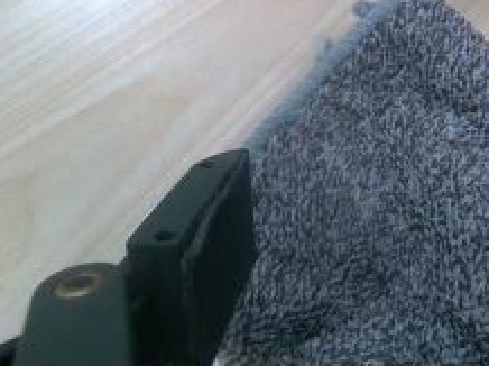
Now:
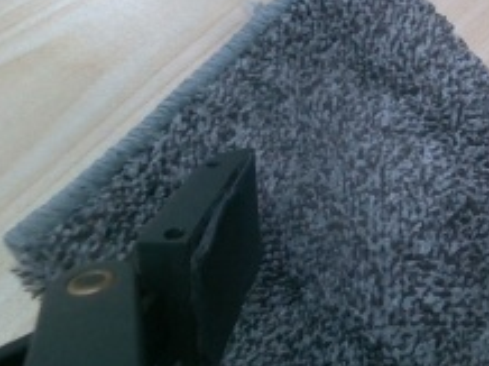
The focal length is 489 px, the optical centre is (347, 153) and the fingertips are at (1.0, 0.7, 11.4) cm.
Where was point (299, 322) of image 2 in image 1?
[389, 312]
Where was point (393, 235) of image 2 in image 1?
[472, 230]
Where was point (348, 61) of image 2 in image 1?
[414, 85]
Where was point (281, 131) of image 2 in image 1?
[360, 147]
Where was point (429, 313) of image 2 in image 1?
out of view
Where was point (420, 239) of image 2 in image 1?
out of view
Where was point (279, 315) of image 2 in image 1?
[370, 308]
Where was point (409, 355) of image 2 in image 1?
out of view
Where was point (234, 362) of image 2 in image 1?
[341, 347]
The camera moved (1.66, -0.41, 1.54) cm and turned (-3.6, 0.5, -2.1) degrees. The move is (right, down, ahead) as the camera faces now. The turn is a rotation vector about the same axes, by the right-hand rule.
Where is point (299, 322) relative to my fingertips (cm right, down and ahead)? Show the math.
Match in image 1: (389, 312)
Lens distortion: small
Without the rotation = (389, 312) rotated by (3.6, -0.5, 2.1) degrees = (379, 280)
Shift in x = 379 − 299 = 80 px
Pixels from centre = 379 − 347 = 32 px
Depth = (focal length × move right − pixels from centre × move ahead) ÷ shift = (489 × 1.66 − 32 × 1.54) ÷ 80 = (811.74 − 49.28) ÷ 80 = 762.46 ÷ 80 = 9.5 cm
Right of the camera = (x − centre x) × depth ÷ focal length = (299 − 347) × 9.5 ÷ 489 = -0.9 cm
Down from the camera = (y − centre y) × depth ÷ focal length = (322 − 153) × 9.5 ÷ 489 = 3.3 cm
From the fingertips = (right, down, depth) − fingertips = (-0.9, 3.3, 9.5) − (1.0, 0.7, 11.4) = (-1.9, 2.6, -1.9) cm
Would the fingertips close on that exact spot? no
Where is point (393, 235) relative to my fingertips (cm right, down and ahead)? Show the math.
Match in image 1: (472, 230)
Lens distortion: small
Without the rotation = (472, 230) rotated by (3.6, -0.5, 2.1) degrees = (464, 203)
Shift in x = 464 − 393 = 71 px
Pixels from centre = 464 − 347 = 117 px
Depth = (focal length × move right − pixels from centre × move ahead) ÷ shift = (489 × 1.66 − 117 × 1.54) ÷ 71 = (811.74 − 180.18) ÷ 71 = 631.56 ÷ 71 = 8.9 cm
Right of the camera = (x − centre x) × depth ÷ focal length = (393 − 347) × 8.9 ÷ 489 = 0.8 cm
Down from the camera = (y − centre y) × depth ÷ focal length = (235 − 153) × 8.9 ÷ 489 = 1.5 cm
From the fingertips = (right, down, depth) − fingertips = (0.8, 1.5, 8.9) − (1.0, 0.7, 11.4) = (-0.2, 0.8, -2.5) cm
Would the fingertips close on that exact spot? maybe
